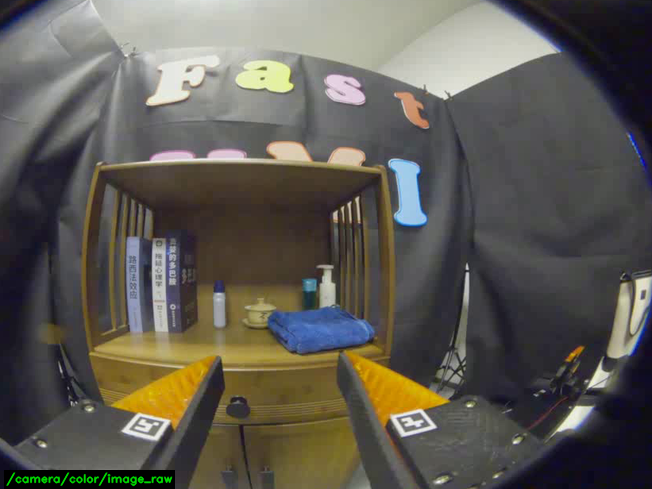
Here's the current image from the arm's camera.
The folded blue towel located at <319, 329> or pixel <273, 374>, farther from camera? The folded blue towel located at <319, 329>
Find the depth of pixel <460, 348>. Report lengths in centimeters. 104 cm
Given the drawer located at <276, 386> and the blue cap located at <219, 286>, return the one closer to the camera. The drawer
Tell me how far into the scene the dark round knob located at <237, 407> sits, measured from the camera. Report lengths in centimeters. 28 cm
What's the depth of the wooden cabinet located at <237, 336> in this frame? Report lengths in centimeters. 52 cm
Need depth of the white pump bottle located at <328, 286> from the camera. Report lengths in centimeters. 68 cm
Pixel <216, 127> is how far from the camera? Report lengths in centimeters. 78 cm
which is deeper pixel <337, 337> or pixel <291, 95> Pixel <291, 95>
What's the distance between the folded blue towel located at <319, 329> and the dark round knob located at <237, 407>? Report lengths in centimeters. 21 cm
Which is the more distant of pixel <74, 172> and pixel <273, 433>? Pixel <74, 172>
